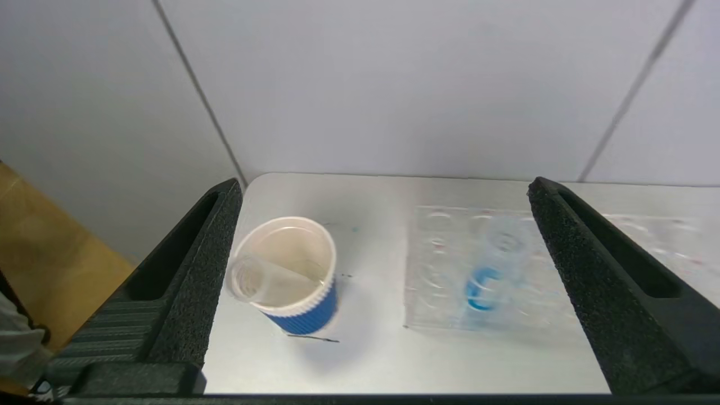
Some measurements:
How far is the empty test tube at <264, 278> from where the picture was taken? 278 mm.
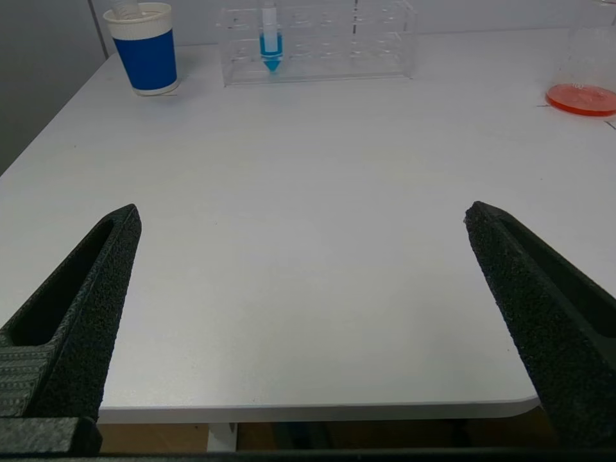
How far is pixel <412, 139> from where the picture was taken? 416 mm.
